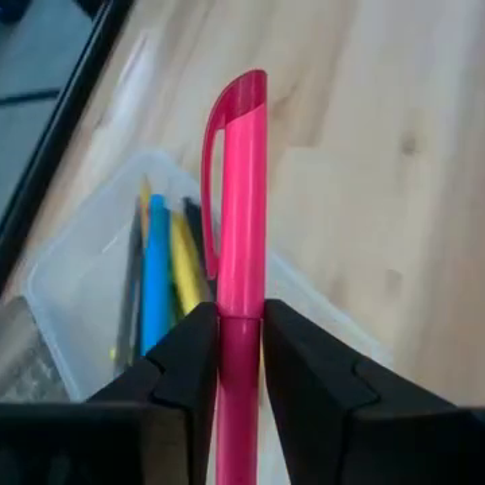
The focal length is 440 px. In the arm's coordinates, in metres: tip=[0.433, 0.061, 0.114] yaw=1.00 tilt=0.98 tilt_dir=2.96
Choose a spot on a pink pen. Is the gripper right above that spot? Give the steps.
Pink pen: at (235, 214)
Going straight down, the gripper lands at: (242, 323)
Gap right in the picture ≈ 0.009 m
Gap up in the picture ≈ 0.018 m
Picture right, in the arm's axes = (cos(yaw), sin(yaw)) = (cos(1.00), sin(1.00)) = (0.540, 0.841)
Picture up, in the arm's axes = (-sin(yaw), cos(yaw)) = (-0.841, 0.540)
Move = gap right · picture right + gap up · picture up = 0.009 · (0.540, 0.841) + 0.018 · (-0.841, 0.540) = (-0.010, 0.017) m
New position = tip + move = (0.433, 0.061) + (-0.010, 0.017) = (0.423, 0.078) m
Distance to move = √((-0.010)² + 0.017²) = 0.01972 m
Lined up (within 0.02 m)? 0.01972 < 0.02, so yes
